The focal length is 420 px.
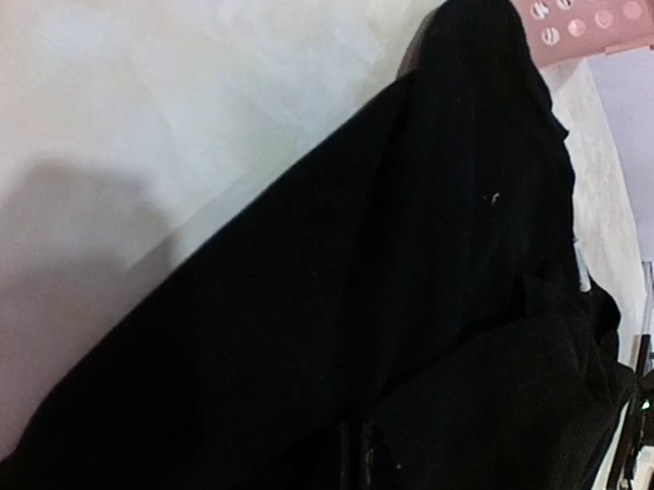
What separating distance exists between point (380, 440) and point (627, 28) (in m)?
0.205

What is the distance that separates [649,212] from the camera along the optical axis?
40.1 cm

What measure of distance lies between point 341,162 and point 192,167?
35mm

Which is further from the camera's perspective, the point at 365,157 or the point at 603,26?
the point at 603,26

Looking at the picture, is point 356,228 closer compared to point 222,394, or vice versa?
point 222,394

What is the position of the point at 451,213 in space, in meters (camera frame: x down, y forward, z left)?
(-0.009, 0.117, -0.035)

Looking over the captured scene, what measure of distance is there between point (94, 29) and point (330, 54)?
0.063m

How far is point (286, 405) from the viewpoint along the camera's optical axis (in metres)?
0.084

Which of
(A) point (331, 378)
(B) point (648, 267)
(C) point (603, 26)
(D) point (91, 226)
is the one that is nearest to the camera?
(D) point (91, 226)

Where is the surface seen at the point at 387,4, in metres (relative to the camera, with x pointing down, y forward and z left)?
(-0.082, 0.128, -0.020)

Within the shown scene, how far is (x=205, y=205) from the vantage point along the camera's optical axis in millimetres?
84

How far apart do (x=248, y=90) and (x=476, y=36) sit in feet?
0.326

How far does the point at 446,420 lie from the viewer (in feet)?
0.378

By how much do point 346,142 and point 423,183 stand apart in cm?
2.5

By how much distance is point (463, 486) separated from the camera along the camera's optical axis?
12.3 centimetres

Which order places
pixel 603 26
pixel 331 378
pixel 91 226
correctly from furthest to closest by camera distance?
1. pixel 603 26
2. pixel 331 378
3. pixel 91 226

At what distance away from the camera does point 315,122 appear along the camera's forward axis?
10.3 centimetres

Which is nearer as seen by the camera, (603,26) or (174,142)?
(174,142)

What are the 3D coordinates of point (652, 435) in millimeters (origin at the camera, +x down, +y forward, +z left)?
(200, 312, -323)

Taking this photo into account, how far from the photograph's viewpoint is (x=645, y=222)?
412mm

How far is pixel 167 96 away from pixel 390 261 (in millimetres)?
63

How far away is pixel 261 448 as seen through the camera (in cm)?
8.0

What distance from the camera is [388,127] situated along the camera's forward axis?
0.359 feet
